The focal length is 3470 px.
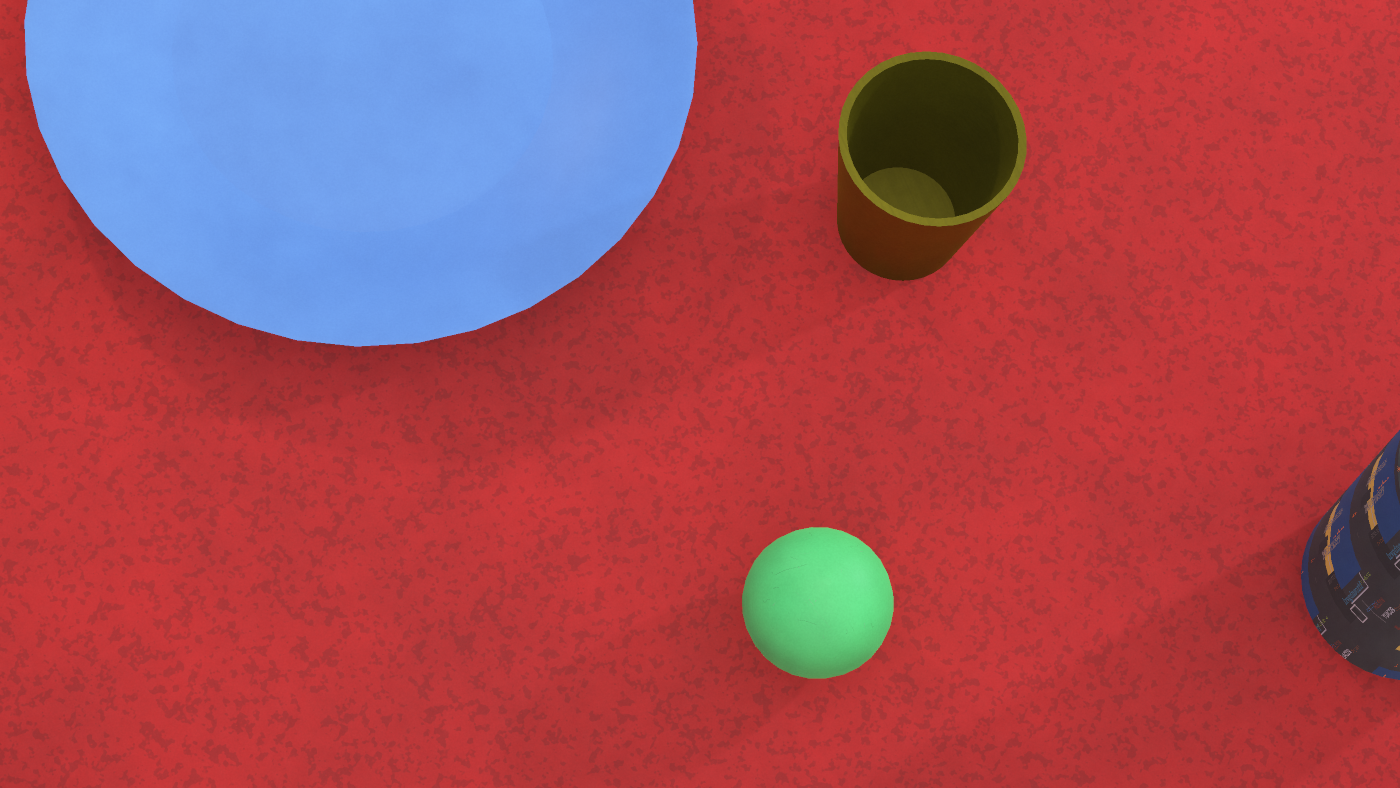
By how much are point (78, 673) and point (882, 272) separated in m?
0.326

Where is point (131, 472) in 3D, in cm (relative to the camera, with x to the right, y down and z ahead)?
(-20.2, 2.8, 123.4)

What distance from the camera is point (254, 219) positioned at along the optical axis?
1.264 metres

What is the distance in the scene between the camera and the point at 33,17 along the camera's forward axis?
1.262 meters

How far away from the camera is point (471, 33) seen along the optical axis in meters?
1.300

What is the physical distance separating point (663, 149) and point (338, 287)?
0.129m

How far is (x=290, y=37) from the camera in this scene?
4.239 feet

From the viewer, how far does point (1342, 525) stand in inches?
47.50

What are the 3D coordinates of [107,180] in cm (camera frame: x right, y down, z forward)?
(-21.4, -7.7, 124.9)

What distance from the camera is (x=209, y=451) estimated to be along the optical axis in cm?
123.9

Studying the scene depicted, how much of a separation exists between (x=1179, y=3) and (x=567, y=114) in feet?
0.800

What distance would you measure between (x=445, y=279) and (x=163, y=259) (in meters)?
0.101

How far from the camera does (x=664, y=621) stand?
123.5 centimetres

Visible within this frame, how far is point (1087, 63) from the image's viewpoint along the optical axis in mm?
1325

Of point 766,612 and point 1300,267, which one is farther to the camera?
point 1300,267

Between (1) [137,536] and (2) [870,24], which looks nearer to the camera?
(1) [137,536]
